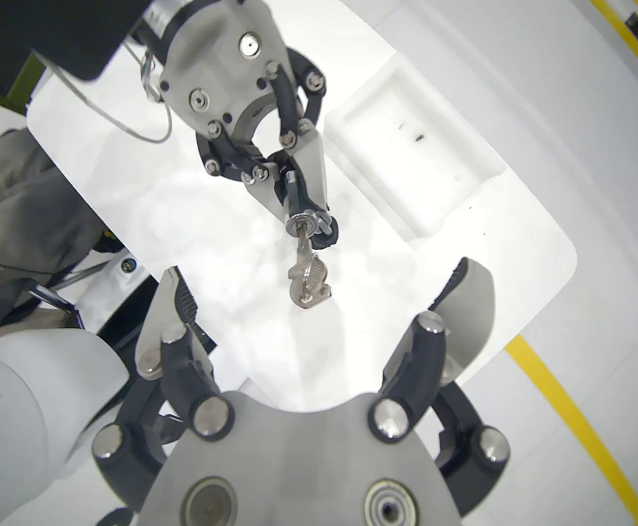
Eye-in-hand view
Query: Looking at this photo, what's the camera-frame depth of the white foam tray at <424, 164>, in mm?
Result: 401 mm
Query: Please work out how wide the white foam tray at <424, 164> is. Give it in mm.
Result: 256 mm
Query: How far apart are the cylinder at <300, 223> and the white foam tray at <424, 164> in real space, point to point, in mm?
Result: 346 mm
